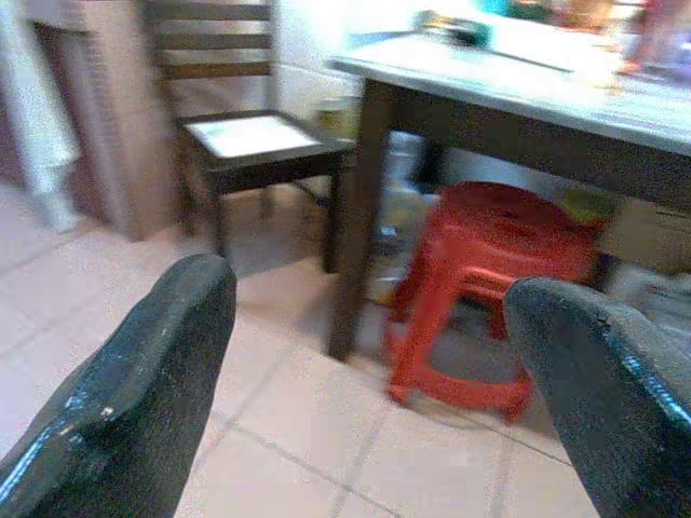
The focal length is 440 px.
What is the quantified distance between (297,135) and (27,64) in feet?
2.214

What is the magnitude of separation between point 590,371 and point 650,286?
116.9 centimetres

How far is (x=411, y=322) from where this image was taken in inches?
35.46

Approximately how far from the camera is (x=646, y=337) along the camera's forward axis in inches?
2.74

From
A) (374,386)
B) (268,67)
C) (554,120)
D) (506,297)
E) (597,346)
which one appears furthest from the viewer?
(268,67)

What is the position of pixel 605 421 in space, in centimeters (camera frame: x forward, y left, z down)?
(7.1, -4.1, 2.6)

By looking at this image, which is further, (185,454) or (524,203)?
(524,203)

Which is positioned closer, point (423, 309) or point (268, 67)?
point (423, 309)

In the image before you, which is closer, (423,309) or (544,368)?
(544,368)

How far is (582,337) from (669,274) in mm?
1189

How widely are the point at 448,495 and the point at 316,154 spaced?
2.596ft

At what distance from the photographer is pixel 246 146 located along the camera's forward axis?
1055mm

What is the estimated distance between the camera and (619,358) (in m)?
0.068

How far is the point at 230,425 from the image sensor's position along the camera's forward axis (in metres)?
0.926

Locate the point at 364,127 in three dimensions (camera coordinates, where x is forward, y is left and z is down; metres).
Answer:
(0.733, -0.024, -0.216)

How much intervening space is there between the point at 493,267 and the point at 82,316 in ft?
3.214

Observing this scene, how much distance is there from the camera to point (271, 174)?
3.332 feet

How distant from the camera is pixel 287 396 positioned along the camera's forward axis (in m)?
0.991

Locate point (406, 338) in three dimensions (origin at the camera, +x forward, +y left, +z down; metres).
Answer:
(0.920, -0.117, 0.168)

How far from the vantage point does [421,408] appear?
3.288 ft

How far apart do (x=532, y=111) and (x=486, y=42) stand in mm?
416

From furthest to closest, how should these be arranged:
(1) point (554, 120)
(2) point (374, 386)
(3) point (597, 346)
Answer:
(2) point (374, 386) > (1) point (554, 120) > (3) point (597, 346)

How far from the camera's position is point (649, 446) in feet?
0.203
